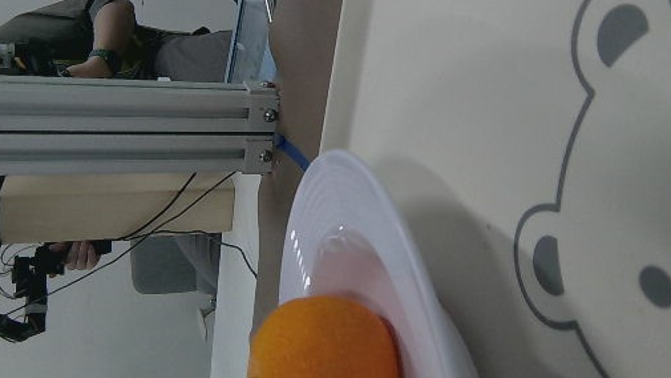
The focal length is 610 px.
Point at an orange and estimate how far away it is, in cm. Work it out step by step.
Pixel: (323, 349)
Edge pixels: (250, 358), (397, 358)
Span in pixels = 397 - 250 = 147 px
Actual span ≈ 4.9 cm
Depth = focal length * actual span / span in pixels = 610 * 4.9 / 147 = 20.3 cm
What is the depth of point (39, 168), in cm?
40.8
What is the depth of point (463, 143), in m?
0.23
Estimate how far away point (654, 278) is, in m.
0.15
